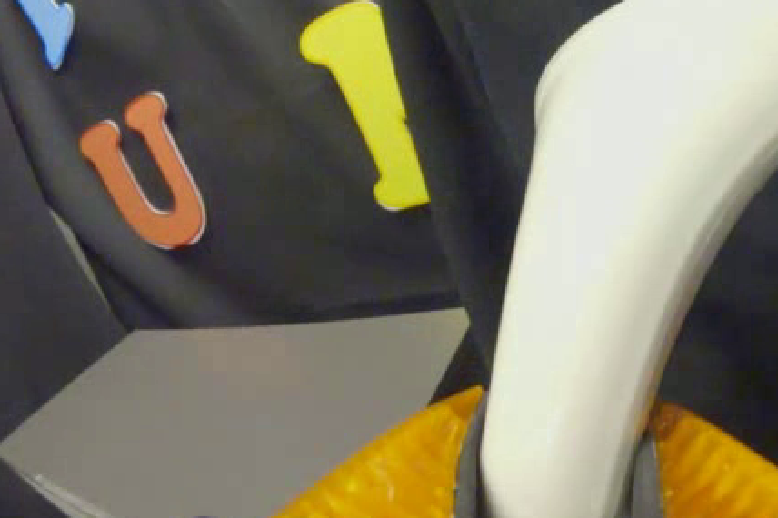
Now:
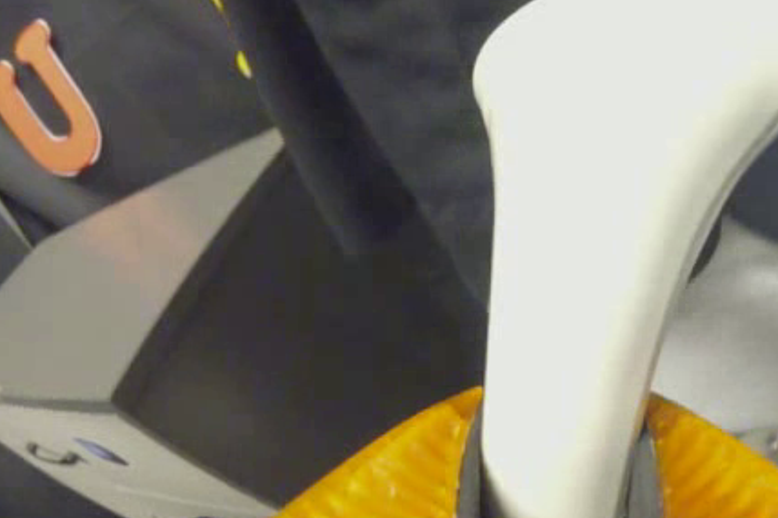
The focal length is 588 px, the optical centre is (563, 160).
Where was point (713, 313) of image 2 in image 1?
out of view
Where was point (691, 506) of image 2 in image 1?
on the gripper
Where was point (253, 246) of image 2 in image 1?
hidden
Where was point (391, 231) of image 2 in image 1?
hidden
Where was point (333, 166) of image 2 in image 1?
hidden
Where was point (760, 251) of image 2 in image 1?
out of view
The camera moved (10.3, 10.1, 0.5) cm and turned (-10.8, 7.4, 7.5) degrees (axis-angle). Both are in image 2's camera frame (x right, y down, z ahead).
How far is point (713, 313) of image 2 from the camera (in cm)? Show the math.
Same point in image 1: out of view, so can't triangulate
Depth ≈ 31.2 cm
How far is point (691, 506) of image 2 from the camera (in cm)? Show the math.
Same point in image 1: it moves with the camera, so can't triangulate
Depth ≈ 8.4 cm
